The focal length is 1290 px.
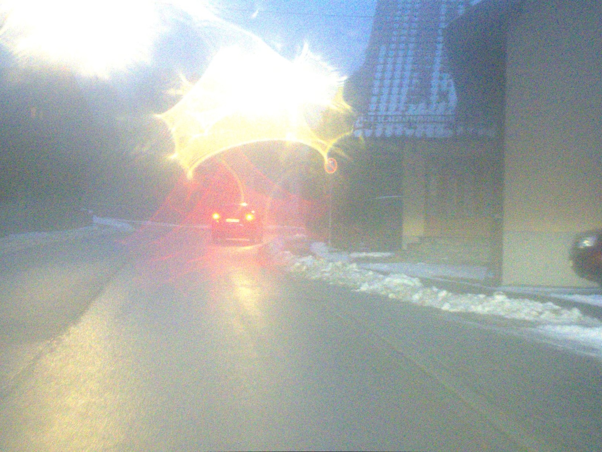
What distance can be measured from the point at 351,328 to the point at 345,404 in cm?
602

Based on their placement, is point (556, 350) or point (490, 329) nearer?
point (556, 350)

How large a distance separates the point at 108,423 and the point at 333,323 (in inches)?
324

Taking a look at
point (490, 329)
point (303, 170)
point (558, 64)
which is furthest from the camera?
point (303, 170)

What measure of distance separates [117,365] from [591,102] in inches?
526

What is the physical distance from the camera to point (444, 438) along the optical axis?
8.73 m

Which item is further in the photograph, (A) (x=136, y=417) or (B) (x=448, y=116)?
(B) (x=448, y=116)

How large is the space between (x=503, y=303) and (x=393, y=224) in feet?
58.9

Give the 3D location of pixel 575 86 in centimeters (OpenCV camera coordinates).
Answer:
(491, -249, 2305)

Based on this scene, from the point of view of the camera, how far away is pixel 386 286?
23.1m

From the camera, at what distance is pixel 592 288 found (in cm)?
2266

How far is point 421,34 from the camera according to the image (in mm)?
33975

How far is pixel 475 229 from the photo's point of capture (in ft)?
105

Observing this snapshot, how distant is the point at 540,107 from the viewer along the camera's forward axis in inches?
912

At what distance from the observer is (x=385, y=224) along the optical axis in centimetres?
3646

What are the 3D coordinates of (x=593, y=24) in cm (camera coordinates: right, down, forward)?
(524, -358, 2306)

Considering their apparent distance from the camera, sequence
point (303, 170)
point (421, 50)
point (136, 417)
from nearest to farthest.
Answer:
point (136, 417) < point (421, 50) < point (303, 170)

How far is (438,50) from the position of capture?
33.1 m

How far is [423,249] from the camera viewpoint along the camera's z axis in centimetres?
3061

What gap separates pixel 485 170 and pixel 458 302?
13.0m

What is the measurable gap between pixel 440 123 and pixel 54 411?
71.1 ft

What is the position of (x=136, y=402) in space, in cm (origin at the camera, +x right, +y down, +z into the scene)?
(-127, 135, 994)

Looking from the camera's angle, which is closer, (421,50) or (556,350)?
(556,350)
